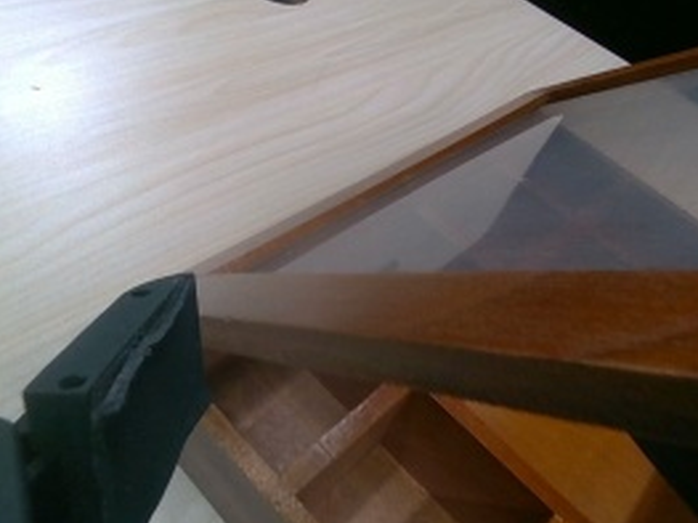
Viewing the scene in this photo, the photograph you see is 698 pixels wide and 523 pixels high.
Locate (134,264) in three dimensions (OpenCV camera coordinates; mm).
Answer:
(-97, 1, 259)

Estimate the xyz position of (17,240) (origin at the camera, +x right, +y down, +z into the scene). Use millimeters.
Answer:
(-146, -9, 253)

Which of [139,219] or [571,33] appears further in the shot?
[571,33]

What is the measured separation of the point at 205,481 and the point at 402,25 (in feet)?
1.335

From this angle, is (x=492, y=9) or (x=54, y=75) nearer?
(x=54, y=75)

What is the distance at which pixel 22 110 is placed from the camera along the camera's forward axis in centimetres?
30.7

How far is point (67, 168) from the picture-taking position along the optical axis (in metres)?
0.287

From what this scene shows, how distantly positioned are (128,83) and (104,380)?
0.315m

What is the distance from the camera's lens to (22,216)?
26.2 cm

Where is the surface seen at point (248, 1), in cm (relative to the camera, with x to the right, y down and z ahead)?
(-7.8, -20.0, 44.4)

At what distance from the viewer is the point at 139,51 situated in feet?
1.204

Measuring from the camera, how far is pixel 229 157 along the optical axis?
1.056ft

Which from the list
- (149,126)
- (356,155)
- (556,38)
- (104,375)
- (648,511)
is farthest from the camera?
(556,38)

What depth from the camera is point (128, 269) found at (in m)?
0.257

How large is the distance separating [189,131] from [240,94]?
51mm

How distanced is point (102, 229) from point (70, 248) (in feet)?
0.056

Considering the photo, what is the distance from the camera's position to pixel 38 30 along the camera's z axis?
0.356m

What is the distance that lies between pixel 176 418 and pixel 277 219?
0.220m

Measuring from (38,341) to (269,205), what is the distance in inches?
5.05

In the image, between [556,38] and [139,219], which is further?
[556,38]

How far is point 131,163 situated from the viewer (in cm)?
30.0

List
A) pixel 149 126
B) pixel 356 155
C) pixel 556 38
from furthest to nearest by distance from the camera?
pixel 556 38 > pixel 356 155 > pixel 149 126

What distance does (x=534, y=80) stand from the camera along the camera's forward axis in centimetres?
47.4
